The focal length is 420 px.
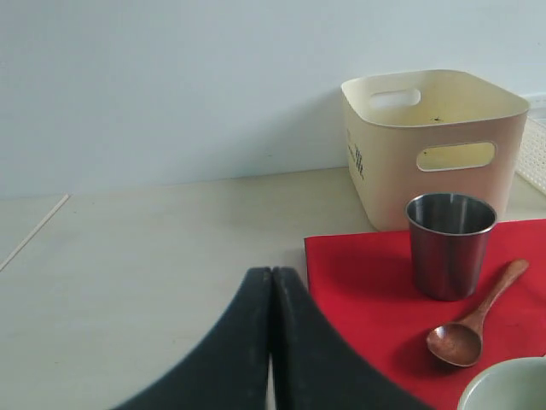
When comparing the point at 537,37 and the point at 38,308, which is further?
the point at 537,37

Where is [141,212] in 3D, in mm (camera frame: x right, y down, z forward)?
(-193, 39, 623)

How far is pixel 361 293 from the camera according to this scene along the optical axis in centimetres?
39.8

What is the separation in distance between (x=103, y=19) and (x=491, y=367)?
1.921 ft

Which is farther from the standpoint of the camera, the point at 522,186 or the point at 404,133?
the point at 522,186

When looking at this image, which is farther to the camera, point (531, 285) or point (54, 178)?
point (54, 178)

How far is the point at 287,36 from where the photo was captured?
587 mm

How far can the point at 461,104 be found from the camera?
0.589 meters

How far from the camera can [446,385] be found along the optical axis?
0.301m

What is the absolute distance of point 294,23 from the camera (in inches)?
22.78

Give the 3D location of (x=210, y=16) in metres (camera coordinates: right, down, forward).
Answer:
(-0.083, -0.230, 0.573)

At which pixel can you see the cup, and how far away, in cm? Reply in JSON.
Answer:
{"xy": [450, 243], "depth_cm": 34.5}

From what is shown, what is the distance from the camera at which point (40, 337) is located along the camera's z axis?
16.11 inches

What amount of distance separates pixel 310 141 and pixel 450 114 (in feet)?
0.674

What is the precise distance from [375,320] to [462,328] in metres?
0.068

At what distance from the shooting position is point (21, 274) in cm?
50.8

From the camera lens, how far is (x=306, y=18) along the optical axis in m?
0.575

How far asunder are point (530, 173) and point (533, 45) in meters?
0.187
